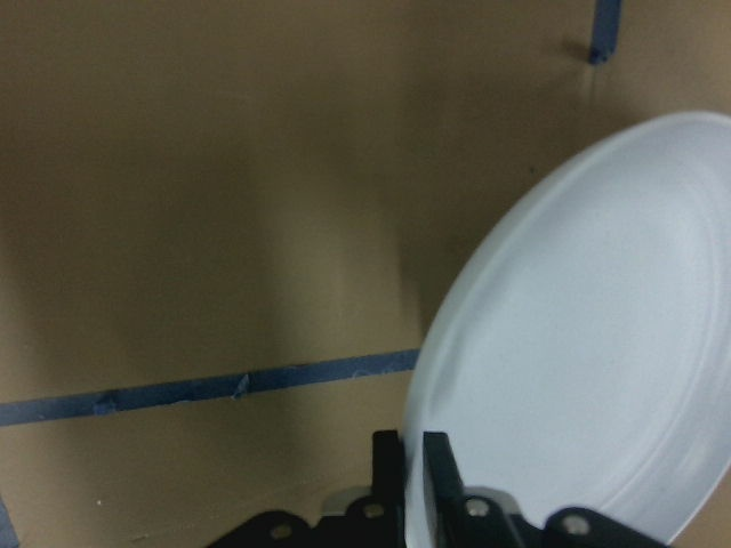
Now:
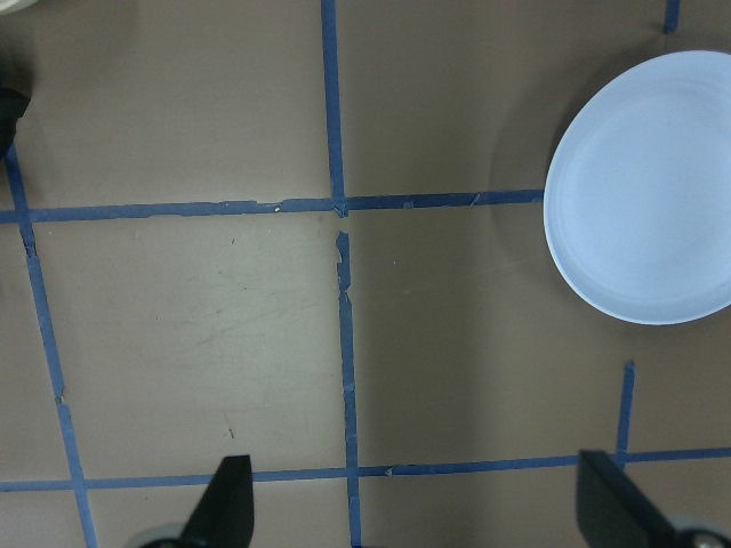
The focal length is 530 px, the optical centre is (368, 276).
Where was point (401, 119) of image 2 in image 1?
[47, 254]
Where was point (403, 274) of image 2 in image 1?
[124, 515]
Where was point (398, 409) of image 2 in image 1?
out of view
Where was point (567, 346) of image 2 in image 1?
out of view
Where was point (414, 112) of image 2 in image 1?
[73, 239]
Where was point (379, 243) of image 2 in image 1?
[62, 476]
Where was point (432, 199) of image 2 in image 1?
[154, 392]
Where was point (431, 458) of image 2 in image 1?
out of view
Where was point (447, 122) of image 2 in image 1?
[155, 254]
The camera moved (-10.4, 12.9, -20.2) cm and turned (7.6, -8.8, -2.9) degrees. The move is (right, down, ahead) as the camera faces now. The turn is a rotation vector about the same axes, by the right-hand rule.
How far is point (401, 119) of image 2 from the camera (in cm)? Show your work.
Match in image 1: (47, 254)
Lens distortion: small
Without the rotation = (47, 254) rotated by (-7.6, 8.8, 2.9) degrees = (149, 310)
Parallax in x = 149 - 401 = -252 px
Pixels from centre = 149 - 368 = -219 px
Depth = (focal length * move right - pixels from centre * move ahead) / parallax = (530 * (-10.4) - (-219) * (-20.2)) / (-252) = (-5512 - 4423.8) / (-252) = -9935.8 / (-252) = 39.4 cm
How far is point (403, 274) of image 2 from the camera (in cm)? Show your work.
Match in image 1: (124, 515)
Lens distortion: small
Without the rotation = (124, 515) rotated by (-7.6, 8.8, 2.9) degrees = (191, 577)
Parallax in y = 577 - 274 = 303 px
Pixels from centre = 577 - 276 = 301 px
Depth = (focal length * move down - pixels from centre * move ahead) / parallax = (530 * 12.9 - 301 * (-20.2)) / 303 = (6837 - (-6080.2)) / 303 = 12917.2 / 303 = 42.6 cm
